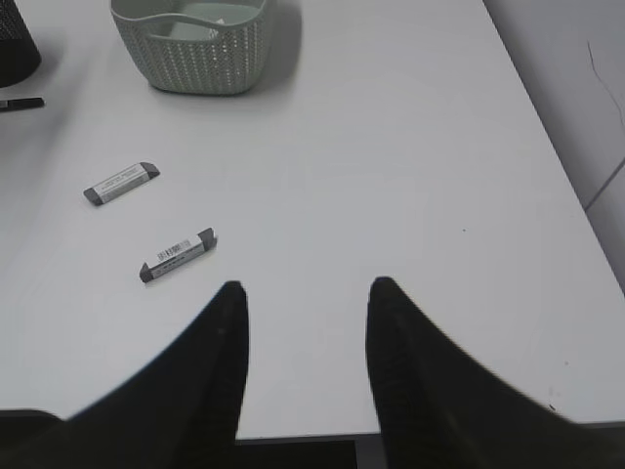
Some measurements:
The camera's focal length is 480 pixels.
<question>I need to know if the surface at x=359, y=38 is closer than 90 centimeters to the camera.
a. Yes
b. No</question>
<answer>a</answer>
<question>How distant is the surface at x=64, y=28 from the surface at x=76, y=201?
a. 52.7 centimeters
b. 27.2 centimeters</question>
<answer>b</answer>
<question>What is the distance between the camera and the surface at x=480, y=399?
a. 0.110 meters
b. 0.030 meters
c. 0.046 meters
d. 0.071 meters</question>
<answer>d</answer>
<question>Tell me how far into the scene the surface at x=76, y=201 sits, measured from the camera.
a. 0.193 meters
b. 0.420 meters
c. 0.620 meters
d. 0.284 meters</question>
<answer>b</answer>
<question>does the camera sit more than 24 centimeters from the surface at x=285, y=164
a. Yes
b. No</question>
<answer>a</answer>
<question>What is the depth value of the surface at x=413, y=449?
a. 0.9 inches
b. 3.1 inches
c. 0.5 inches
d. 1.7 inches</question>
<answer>b</answer>
